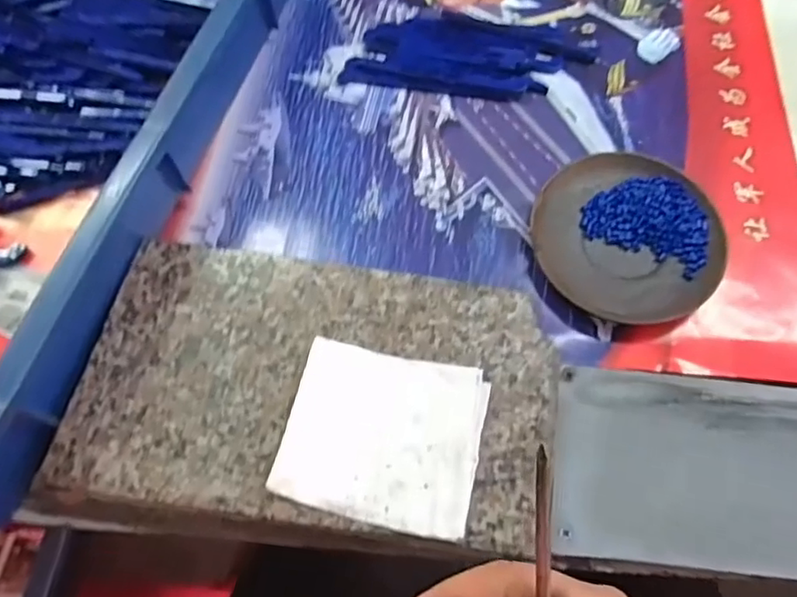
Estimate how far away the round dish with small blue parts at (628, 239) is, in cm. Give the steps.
Endpoints: (530, 239), (727, 239)
Real size ≈ 12.2 cm
Apparent size = 727 - 530 = 197 px
Focal length ≈ 620 px
Depth = focal length × real size / apparent size = 620 × 12.2 / 197 = 38.4 cm
